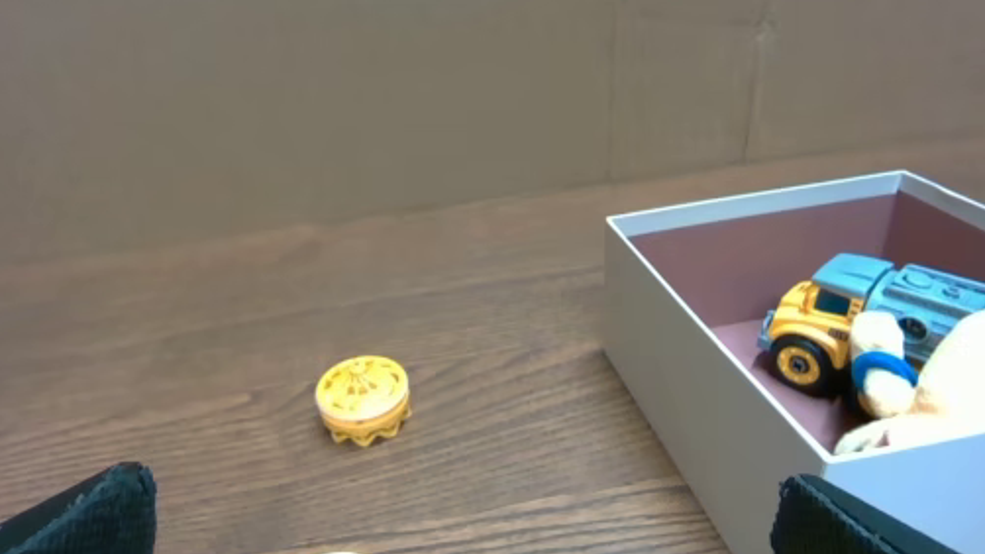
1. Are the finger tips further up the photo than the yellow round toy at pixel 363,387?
No
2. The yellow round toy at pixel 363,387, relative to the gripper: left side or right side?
Left
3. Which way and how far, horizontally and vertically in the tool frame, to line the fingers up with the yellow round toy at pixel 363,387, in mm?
57 mm to the left, 138 mm down
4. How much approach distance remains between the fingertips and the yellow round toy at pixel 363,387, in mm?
214 mm
